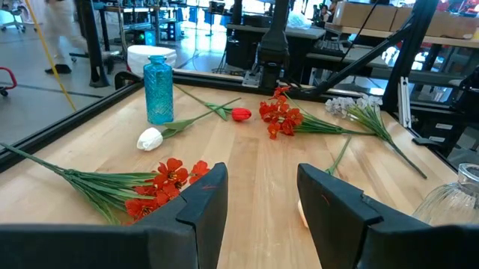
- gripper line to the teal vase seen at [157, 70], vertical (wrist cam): up by 0.7 inches
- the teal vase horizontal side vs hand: left
